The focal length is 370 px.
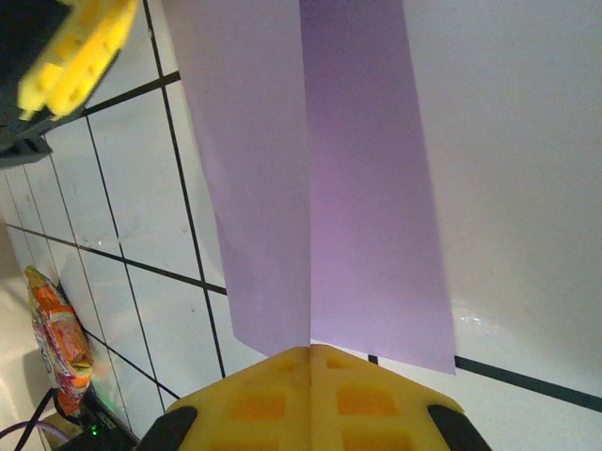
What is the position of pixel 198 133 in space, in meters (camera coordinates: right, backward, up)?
(-0.044, -0.160, 0.041)

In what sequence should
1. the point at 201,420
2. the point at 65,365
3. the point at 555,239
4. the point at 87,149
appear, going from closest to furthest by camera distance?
1. the point at 201,420
2. the point at 555,239
3. the point at 87,149
4. the point at 65,365

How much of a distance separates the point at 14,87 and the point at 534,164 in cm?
13.0

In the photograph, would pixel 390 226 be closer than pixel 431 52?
No

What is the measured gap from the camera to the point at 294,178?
0.129m

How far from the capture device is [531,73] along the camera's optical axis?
3.01 inches

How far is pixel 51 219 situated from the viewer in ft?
1.172

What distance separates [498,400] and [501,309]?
28 millimetres

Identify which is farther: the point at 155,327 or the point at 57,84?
the point at 155,327

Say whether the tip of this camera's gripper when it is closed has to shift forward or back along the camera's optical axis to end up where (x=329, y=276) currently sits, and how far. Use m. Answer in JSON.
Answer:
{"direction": "forward", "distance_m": 0.038}

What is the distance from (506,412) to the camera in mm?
101

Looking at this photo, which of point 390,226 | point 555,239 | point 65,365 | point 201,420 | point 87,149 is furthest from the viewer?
point 65,365

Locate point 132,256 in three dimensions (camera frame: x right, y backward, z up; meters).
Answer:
(-0.112, -0.247, -0.018)

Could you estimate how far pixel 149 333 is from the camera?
0.265 m

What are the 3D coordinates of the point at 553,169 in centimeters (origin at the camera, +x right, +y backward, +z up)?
(5.4, -7.9, 1.3)

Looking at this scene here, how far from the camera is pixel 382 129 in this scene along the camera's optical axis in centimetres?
10.2

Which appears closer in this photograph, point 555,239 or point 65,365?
point 555,239

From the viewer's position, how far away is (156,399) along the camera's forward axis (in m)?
0.295

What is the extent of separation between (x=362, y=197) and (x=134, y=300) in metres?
0.216

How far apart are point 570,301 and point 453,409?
4.4 centimetres

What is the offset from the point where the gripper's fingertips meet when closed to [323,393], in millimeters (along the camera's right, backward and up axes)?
(2, 26, 5)

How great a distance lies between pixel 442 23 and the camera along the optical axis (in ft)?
0.279

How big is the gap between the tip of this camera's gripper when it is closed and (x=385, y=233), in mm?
44

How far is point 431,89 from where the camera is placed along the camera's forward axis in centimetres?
9.1

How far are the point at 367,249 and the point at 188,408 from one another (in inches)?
2.80

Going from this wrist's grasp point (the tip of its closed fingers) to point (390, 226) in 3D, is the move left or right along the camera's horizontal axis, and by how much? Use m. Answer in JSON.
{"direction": "right", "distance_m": 0.024}

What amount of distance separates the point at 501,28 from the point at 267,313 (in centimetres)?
12.9
